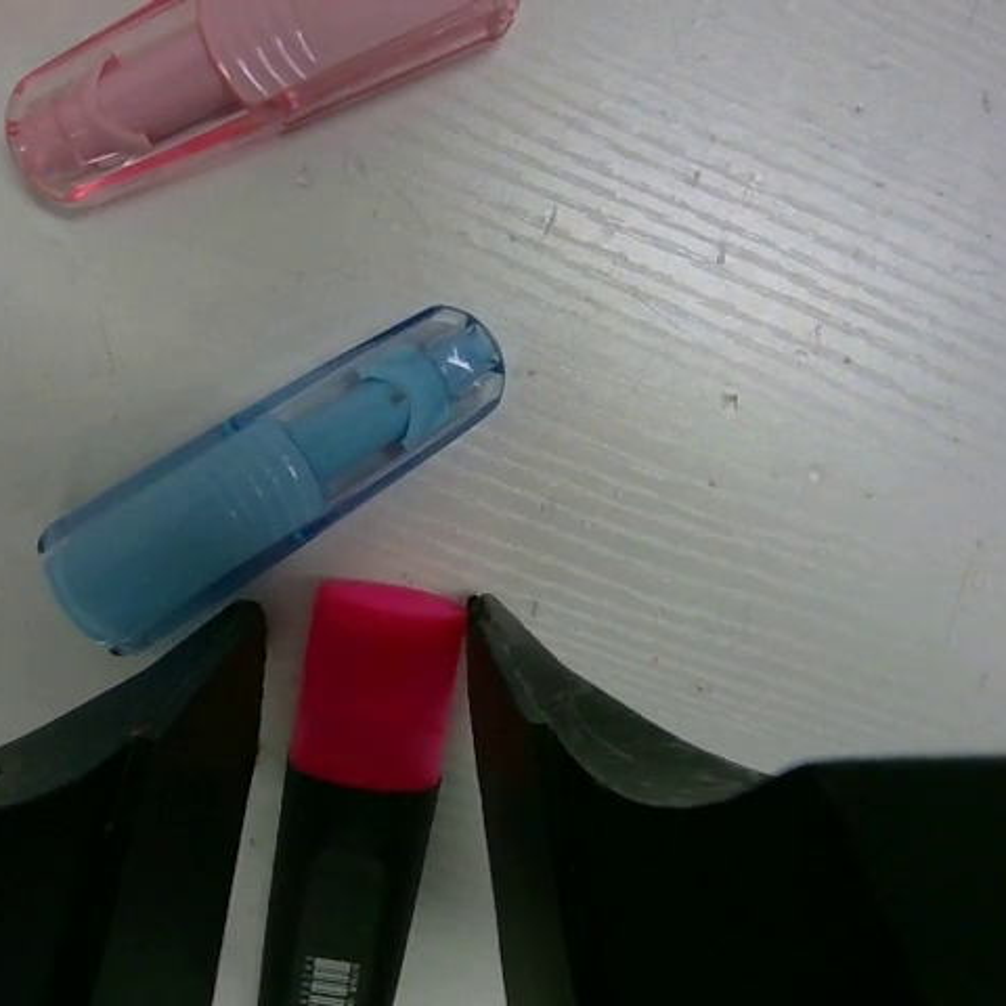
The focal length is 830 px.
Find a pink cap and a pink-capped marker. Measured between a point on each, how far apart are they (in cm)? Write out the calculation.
Pink cap: pixel (382, 648), depth ~ 13.8 cm
Pink-capped marker: pixel (191, 78), depth ~ 13.1 cm
Gap in the image plane ~ 9.7 cm
Depth gap = 13.8 - 13.1 = 0.7 cm
Straight-line distance = sqrt(gap in the image plane**2 + depth gap**2) = sqrt(9.7**2 + 0.7**2) = 9.7 cm
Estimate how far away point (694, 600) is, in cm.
15.2
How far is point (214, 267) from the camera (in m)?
0.144
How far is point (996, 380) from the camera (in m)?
0.146
